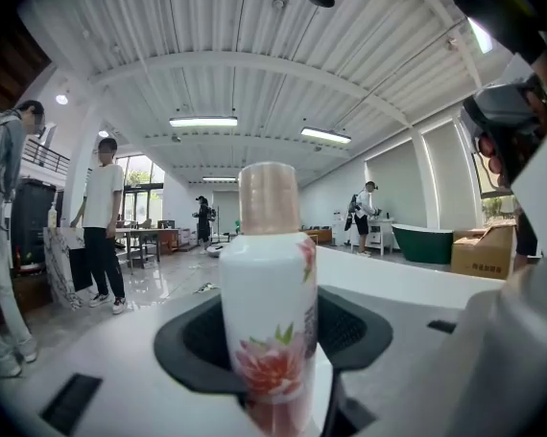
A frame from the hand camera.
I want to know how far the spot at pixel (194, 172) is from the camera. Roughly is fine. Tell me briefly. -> Close to 15 ft.
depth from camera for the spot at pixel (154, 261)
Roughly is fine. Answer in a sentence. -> That's 9 ft.
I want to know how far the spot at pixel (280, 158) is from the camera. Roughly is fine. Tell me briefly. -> About 15 ft from the camera.
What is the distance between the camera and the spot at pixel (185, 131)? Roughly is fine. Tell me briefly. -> Somewhere near 9 ft.
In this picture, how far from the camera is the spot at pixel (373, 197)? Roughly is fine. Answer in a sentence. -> The camera is 12 ft from the spot at pixel (373, 197).
